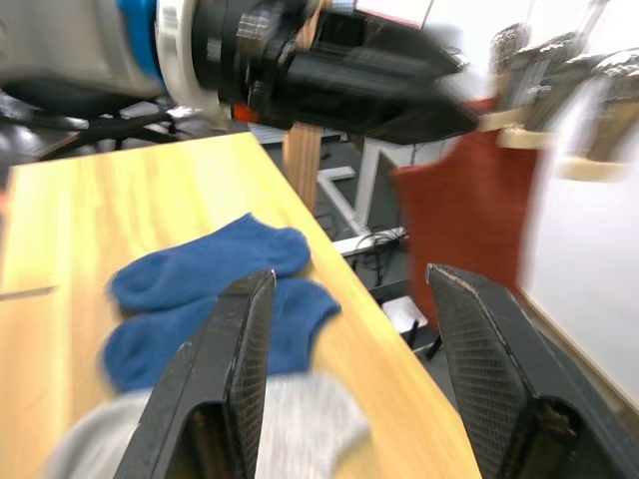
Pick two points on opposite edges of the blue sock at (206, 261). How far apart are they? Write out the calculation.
Actual span ≈ 18.7 cm
Opposite edges: (111, 288), (303, 235)
Apparent span = sqrt((303 - 111)^2 + (288 - 235)^2) = 199 px
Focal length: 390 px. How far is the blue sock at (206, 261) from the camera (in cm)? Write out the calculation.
Distance from the camera = focal length * actual span / apparent span = 390 * 18.7 / 199 = 36.6 cm
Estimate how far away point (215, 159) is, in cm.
55.1
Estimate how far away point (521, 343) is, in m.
0.065
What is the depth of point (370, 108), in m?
0.140
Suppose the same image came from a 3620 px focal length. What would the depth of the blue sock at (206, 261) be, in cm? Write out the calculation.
Distance from the camera = focal length * actual span / apparent span = 3620 * 18.7 / 199 = 340.2 cm
